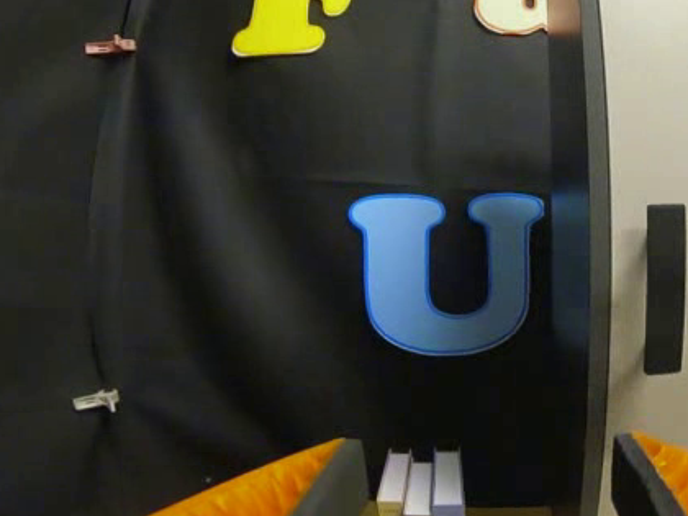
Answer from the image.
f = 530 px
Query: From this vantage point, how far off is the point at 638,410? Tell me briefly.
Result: About 14.3in from the camera.
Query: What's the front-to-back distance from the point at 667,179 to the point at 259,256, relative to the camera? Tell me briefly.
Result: Something like 22.8in.
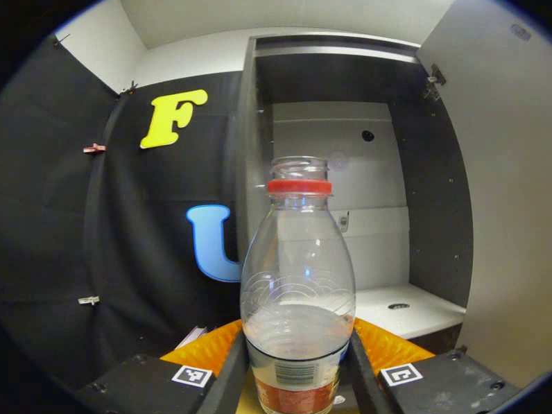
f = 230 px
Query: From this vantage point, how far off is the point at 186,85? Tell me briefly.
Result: About 33.2in from the camera.
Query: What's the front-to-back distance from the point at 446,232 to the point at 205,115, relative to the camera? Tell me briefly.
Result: Something like 18.7in.
